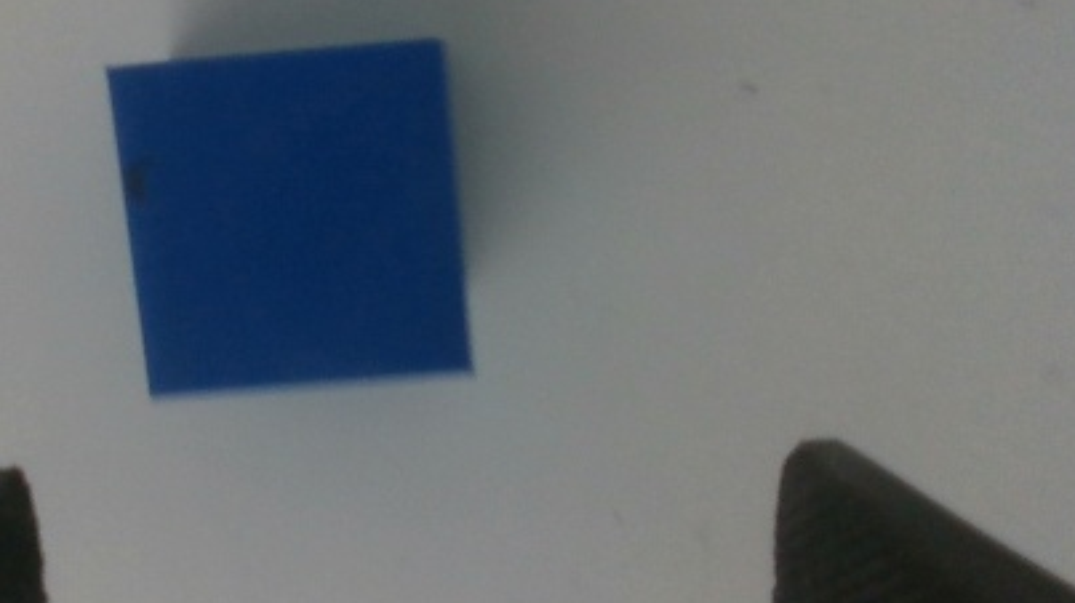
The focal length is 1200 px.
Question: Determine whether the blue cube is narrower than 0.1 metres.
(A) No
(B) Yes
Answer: B

